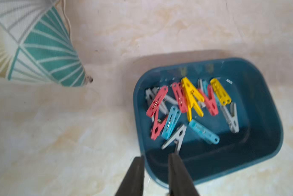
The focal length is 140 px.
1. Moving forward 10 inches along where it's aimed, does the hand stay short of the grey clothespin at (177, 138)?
No.
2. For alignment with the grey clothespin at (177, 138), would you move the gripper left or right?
Right.
